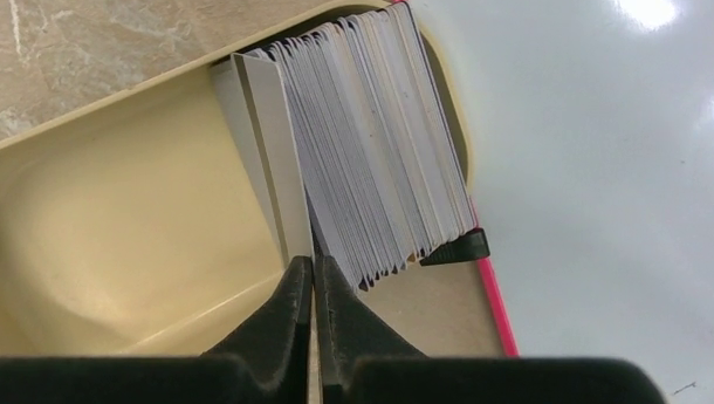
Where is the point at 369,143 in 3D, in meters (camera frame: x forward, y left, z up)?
(0.171, -0.004, 0.019)

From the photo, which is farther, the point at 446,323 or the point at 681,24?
the point at 446,323

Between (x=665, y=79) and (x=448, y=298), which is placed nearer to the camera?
(x=665, y=79)

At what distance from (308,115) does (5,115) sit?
11.4 cm

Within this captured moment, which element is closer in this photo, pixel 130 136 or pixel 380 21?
pixel 380 21

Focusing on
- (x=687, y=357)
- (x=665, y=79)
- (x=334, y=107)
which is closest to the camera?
(x=334, y=107)

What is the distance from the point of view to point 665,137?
19.6 centimetres

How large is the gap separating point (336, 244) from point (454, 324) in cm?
12.2

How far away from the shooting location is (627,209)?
209 millimetres

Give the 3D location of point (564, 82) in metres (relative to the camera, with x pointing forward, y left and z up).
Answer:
(0.200, -0.078, 0.045)

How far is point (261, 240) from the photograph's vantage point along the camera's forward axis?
21.7cm

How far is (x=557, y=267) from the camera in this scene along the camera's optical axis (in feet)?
0.748

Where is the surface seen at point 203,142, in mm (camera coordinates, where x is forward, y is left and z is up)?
(201, 62, 24)

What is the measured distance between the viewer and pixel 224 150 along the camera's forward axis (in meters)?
0.205

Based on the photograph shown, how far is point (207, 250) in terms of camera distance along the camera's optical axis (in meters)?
0.209

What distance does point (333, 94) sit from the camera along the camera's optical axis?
6.46 inches

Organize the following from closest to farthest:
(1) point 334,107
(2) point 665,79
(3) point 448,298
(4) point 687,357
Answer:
(1) point 334,107 → (2) point 665,79 → (4) point 687,357 → (3) point 448,298

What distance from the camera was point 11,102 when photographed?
177 mm

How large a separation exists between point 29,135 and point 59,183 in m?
0.020

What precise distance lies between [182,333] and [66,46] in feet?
0.397

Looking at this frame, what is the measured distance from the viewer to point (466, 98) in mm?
214

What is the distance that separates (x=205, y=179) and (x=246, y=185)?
0.056 ft

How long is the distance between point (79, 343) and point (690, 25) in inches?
10.01
